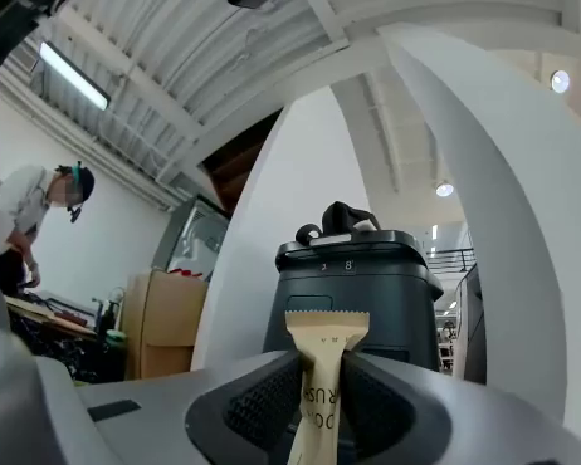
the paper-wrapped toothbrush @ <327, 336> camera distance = 10 cm
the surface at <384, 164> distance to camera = 509 cm
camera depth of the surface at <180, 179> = 259 cm
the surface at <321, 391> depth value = 8 cm
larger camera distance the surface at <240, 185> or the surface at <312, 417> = The surface at <240, 185>
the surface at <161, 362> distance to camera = 54 cm
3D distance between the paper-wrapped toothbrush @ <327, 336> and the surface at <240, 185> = 243 cm
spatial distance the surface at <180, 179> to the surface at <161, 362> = 262 cm
